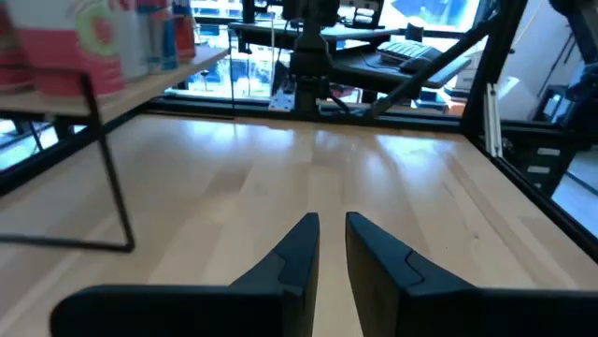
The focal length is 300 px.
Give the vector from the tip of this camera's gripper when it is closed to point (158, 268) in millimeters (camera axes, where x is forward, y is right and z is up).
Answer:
(181, -148, -74)

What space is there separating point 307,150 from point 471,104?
0.365m

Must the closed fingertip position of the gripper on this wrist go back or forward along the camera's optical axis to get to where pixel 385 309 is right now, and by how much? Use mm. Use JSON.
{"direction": "back", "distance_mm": 43}

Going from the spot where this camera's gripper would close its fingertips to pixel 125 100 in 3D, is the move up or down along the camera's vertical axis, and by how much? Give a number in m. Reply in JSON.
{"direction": "up", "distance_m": 0.085}

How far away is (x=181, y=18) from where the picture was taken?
0.394 meters

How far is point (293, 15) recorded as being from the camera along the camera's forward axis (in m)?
0.379

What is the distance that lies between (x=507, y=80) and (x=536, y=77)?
250mm

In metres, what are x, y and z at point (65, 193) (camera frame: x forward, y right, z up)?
(0.387, -0.305, -0.028)

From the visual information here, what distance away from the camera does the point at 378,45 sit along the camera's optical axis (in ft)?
3.727

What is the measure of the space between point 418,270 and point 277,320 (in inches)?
1.58

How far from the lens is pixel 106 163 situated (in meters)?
0.259

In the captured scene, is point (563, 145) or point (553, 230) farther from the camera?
point (563, 145)

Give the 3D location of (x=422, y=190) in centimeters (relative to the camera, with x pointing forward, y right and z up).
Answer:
(44.4, 17.8, -2.7)

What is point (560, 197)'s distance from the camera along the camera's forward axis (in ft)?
6.480

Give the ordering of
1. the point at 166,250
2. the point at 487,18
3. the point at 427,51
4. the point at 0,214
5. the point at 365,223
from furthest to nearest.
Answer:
1. the point at 427,51
2. the point at 487,18
3. the point at 0,214
4. the point at 166,250
5. the point at 365,223

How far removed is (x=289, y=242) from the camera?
79 mm

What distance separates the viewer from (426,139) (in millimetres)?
617

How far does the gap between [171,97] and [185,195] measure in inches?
15.21

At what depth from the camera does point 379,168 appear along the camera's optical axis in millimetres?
494

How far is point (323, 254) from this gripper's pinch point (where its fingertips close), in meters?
0.222

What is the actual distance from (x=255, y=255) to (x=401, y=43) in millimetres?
1095

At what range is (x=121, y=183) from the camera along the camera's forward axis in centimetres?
41.4

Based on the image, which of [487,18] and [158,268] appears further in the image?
[487,18]

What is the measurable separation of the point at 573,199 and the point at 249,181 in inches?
95.38

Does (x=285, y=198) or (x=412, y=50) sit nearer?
(x=285, y=198)

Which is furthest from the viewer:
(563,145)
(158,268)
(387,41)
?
(387,41)

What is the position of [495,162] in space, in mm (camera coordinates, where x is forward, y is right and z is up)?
(548, 354, 17)
